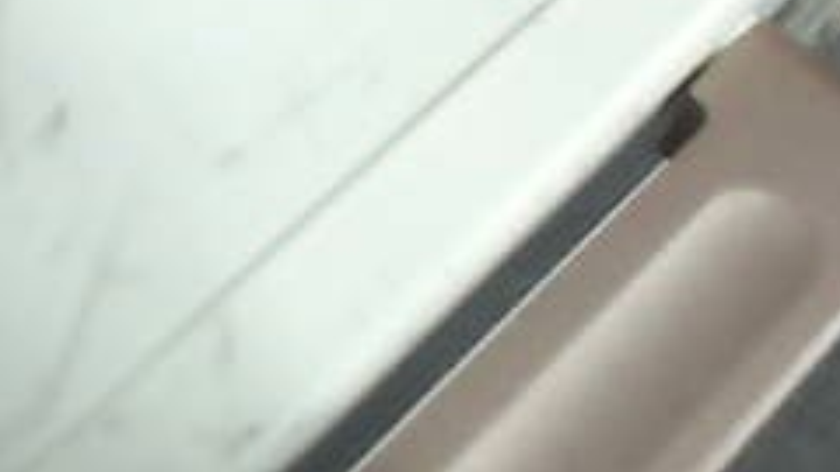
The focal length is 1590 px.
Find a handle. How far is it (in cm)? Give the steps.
Location: (652, 389)
Edges: (532, 303), (722, 468)
Span in the image = √((722 − 532)² + (468 − 303)²) = 252 px
Actual span ≈ 2.2 cm
Depth = focal length × actual span ÷ span in the image = 1590 × 2.2 ÷ 252 = 13.9 cm
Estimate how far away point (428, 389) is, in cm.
13.8
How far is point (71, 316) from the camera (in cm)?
12.4
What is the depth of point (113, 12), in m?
0.134
